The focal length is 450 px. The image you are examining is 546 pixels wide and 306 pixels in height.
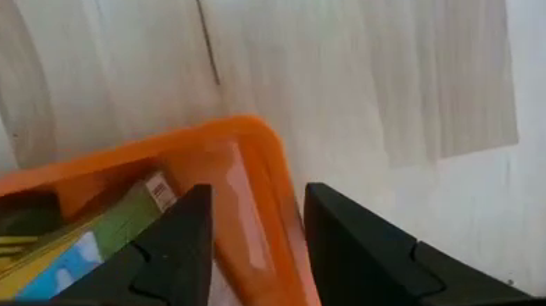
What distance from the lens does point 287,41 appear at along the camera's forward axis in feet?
0.501

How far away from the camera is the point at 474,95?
0.159m

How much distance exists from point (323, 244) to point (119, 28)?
10.5cm

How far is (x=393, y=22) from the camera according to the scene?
5.95 inches

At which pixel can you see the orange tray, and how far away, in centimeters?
(198,163), 16.1 centimeters

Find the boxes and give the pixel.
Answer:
(82, 249)

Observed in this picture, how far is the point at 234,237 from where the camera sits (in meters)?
0.169

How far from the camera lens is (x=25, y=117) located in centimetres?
16.0

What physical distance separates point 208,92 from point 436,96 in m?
0.077

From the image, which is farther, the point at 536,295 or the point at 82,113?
the point at 536,295

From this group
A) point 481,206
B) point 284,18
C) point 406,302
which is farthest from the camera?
point 481,206

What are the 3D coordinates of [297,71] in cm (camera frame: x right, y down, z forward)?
(0.8, -2.8, 15.6)

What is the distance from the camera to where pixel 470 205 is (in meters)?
0.170

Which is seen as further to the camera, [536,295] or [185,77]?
[536,295]

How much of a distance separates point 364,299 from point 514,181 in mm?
115

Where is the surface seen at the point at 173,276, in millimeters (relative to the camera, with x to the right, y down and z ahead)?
(-14, 17, 63)

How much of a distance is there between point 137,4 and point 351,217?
0.106 metres

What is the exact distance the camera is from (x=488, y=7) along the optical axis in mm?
150

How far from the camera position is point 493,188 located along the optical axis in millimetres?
169
